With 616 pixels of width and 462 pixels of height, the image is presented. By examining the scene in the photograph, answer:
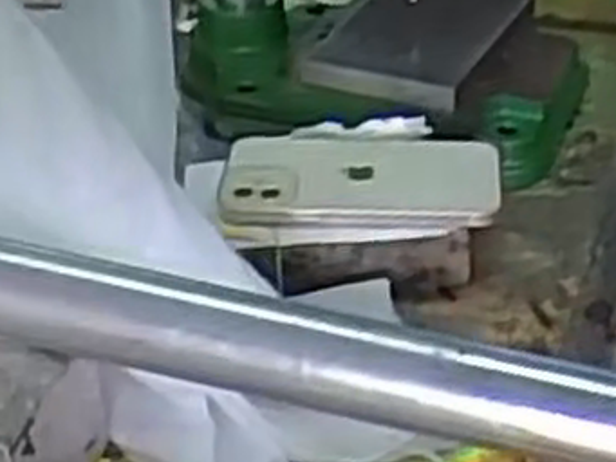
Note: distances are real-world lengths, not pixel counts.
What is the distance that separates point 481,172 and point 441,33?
14.2 centimetres

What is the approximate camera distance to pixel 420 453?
61.0 centimetres

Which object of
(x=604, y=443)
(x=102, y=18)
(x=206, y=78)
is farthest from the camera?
(x=206, y=78)

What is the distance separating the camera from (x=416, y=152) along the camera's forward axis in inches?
29.35

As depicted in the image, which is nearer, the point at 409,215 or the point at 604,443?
the point at 604,443

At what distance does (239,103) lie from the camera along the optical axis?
0.845 meters

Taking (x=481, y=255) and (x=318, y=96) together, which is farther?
(x=318, y=96)

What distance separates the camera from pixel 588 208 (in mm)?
771

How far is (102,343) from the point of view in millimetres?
221

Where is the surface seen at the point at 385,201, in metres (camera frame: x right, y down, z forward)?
(0.040, -0.015, 0.702)

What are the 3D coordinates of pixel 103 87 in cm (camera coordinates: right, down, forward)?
(-11.7, -8.2, 79.2)

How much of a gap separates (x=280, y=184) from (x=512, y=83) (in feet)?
0.595

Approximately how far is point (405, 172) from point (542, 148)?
0.415 ft

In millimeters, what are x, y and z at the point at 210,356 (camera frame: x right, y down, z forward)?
(-15, 20, 216)

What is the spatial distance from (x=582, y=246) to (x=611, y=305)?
5.9 cm

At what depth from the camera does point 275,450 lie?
592 mm

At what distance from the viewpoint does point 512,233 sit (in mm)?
759

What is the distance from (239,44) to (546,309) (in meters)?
0.292

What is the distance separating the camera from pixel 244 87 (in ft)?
2.777

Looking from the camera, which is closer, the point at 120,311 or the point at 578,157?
the point at 120,311

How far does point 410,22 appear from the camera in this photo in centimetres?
84.2

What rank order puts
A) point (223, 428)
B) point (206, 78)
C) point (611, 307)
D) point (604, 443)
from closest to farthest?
point (604, 443) → point (223, 428) → point (611, 307) → point (206, 78)

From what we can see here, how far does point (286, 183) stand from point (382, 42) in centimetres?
15.2
